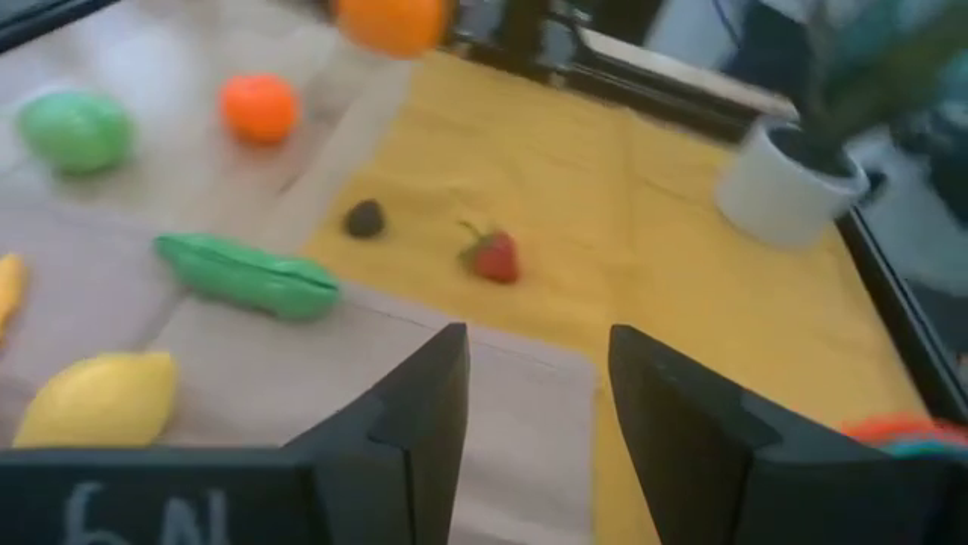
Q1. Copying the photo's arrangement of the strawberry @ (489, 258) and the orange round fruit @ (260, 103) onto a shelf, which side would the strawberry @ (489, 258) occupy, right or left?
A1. right

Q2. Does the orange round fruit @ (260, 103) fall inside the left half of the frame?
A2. yes

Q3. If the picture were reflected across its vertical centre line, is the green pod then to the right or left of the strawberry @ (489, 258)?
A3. right

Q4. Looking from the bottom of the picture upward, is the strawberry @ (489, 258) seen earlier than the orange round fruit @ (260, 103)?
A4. yes

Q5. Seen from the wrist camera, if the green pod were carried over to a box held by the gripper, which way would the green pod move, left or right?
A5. right

